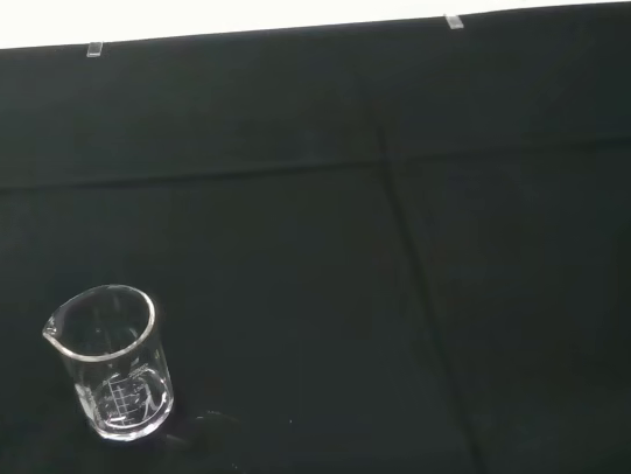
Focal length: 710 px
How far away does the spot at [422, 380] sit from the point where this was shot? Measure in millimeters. 548 mm
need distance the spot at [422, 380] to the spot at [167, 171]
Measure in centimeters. 37.1 cm
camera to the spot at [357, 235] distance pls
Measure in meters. 0.677 m
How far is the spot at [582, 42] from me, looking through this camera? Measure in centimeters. 95.4 cm
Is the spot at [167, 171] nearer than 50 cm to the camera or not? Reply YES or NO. NO
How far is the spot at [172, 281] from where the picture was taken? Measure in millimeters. 635 mm
